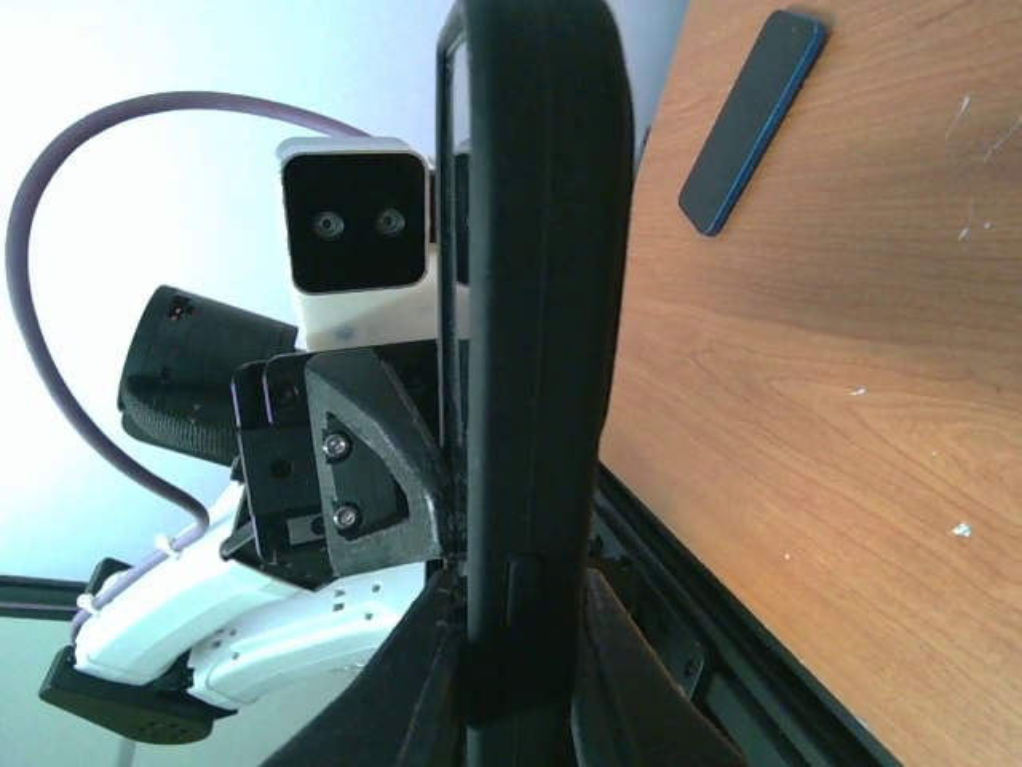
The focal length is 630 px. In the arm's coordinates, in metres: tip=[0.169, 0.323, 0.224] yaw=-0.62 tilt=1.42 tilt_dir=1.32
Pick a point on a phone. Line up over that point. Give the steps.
Phone: at (789, 43)
Going straight down, the gripper lands at: (519, 593)
Offset right in the image ≈ -0.005 m, ignoring height (the point only appears right of the landing spot because of the viewpoint)
Offset up in the image ≈ 0.385 m
Image right, in the arm's axes = (cos(yaw), sin(yaw)) = (cos(-0.62), sin(-0.62)) = (0.814, -0.581)
Image up, in the arm's axes = (-sin(yaw), cos(yaw)) = (0.581, 0.814)
Move = offset right × image right + offset up × image up = -0.005 × (0.814, -0.581) + 0.385 × (0.581, 0.814) = (0.220, 0.316) m
Target = tip + move = (0.169, 0.323) + (0.220, 0.316) = (0.389, 0.639) m
Distance to move = √(0.220² + 0.316²) = 0.385 m
Already lined up (within 0.02 m)? 0.385 ≥ 0.02, so no
